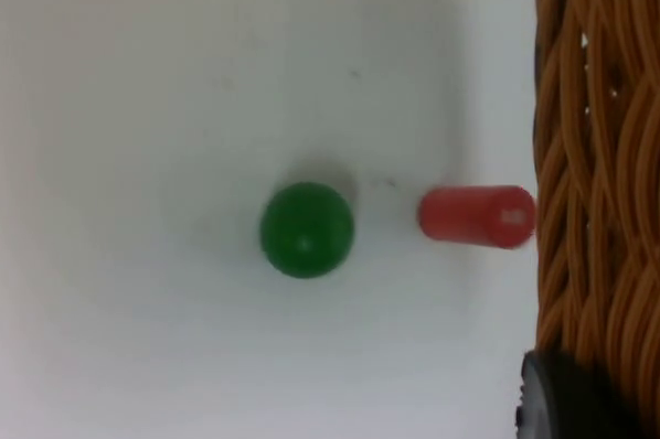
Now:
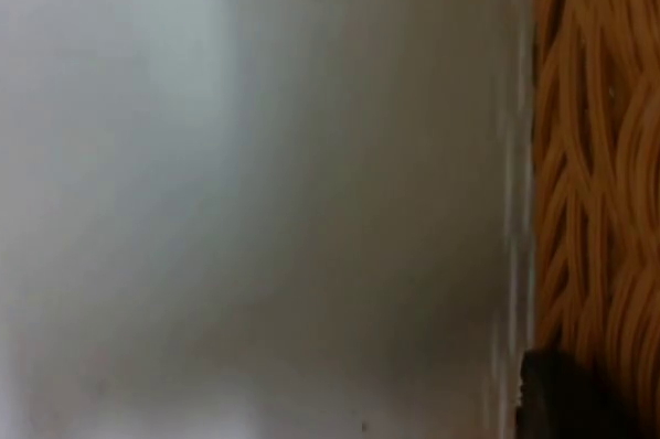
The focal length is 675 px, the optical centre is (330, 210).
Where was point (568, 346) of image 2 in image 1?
moved
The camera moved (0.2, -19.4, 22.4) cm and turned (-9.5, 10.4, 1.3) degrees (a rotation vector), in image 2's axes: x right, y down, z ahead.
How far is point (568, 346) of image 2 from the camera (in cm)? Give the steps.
Match in image 1: it moved, so can't triangulate
Depth ≈ 12.3 cm
